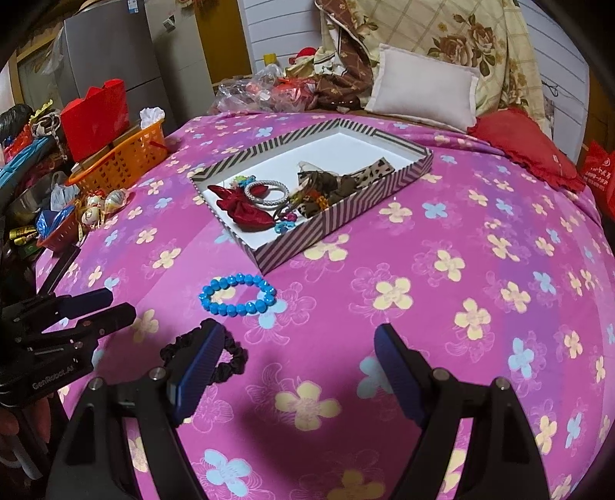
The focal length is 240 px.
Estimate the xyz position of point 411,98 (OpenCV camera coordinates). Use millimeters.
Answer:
(390, -560, 585)

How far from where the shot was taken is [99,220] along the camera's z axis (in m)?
0.380

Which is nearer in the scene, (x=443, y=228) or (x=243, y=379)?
(x=243, y=379)

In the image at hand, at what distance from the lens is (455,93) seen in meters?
0.516

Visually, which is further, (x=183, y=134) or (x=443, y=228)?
(x=183, y=134)

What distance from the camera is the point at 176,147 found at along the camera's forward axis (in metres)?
0.582

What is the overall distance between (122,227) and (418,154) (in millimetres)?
544

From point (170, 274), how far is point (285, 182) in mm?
207

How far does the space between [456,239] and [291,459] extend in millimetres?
271

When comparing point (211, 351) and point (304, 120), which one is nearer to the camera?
point (211, 351)

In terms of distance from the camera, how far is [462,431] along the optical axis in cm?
10.8

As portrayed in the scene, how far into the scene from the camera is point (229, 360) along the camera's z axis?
0.176 m

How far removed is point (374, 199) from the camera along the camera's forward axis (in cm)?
26.7

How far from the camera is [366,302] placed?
19.6 cm

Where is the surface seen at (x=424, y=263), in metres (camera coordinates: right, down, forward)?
(0.129, 0.000, 0.213)

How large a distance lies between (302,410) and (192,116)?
6.185 ft

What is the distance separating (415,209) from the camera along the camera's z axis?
26.7 cm
